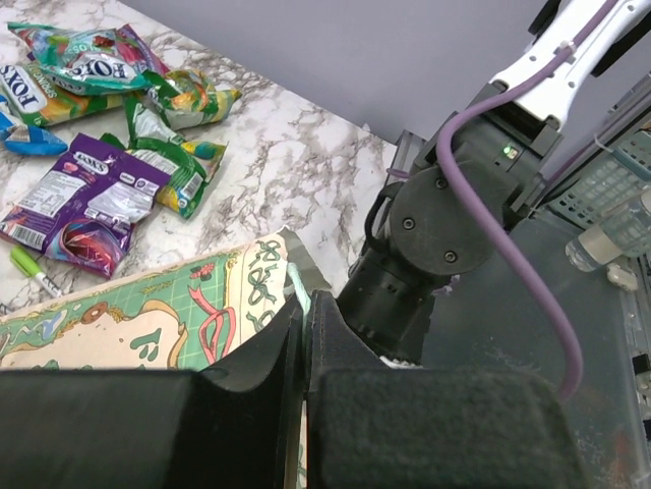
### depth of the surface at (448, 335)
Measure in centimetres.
57.3

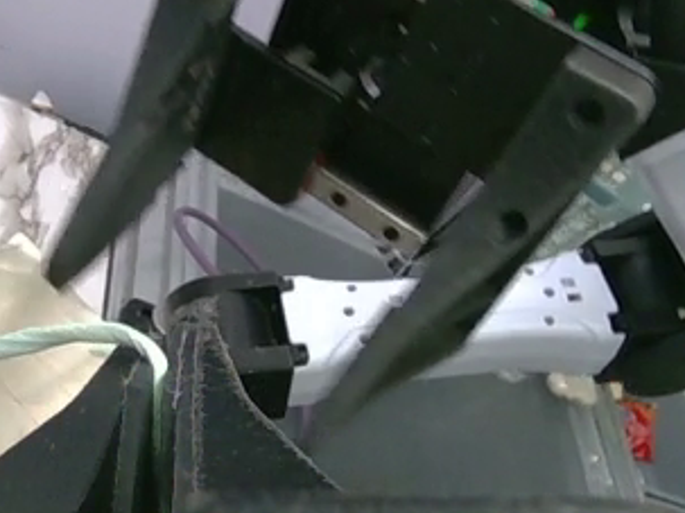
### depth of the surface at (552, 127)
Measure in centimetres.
22.0

